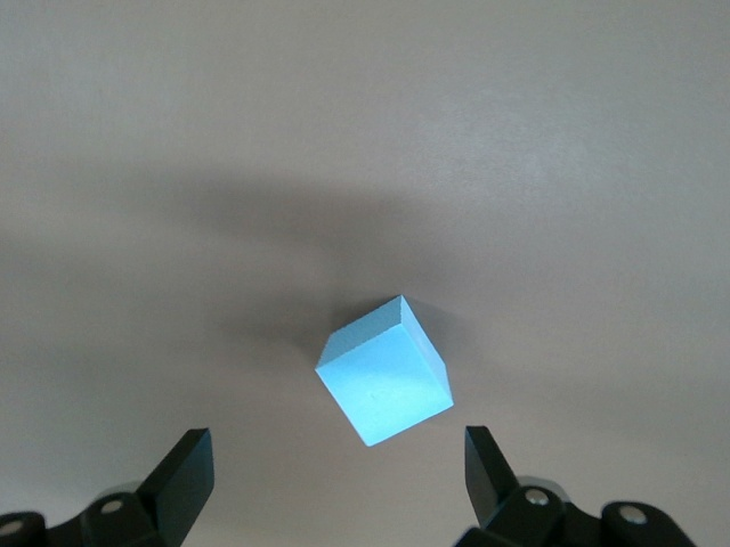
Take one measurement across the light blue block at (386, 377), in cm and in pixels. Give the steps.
Real span ≈ 7.3 cm
Edges: (355, 322), (412, 424)
Apparent span = sqrt((412 - 355)^2 + (424 - 322)^2) = 117 px
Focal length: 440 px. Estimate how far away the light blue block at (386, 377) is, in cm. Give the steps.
Depth = focal length * real span / apparent span = 440 * 7.3 / 117 = 27.5 cm
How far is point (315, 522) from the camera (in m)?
0.35
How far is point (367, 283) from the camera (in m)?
0.30
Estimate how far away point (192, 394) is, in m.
0.34
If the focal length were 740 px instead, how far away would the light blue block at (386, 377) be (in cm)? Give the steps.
Depth = focal length * real span / apparent span = 740 * 7.3 / 117 = 46.2 cm
